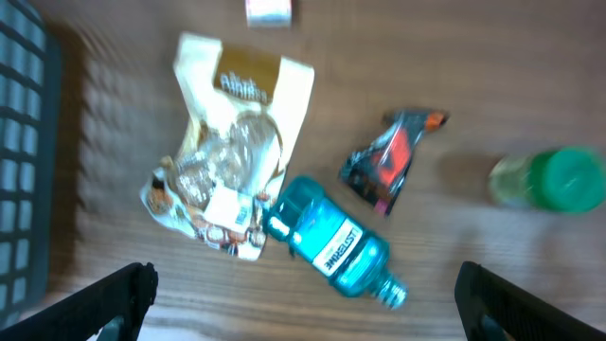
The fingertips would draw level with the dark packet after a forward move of 0.241 meters.
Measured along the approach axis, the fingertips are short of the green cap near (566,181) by 0.192 meters.
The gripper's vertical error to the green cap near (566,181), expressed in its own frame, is 0.067 meters down.
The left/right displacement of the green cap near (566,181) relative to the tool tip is 0.257 meters right.
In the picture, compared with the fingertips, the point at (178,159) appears higher.
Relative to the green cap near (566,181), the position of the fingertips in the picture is lower.
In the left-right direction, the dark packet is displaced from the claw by 0.079 meters right.
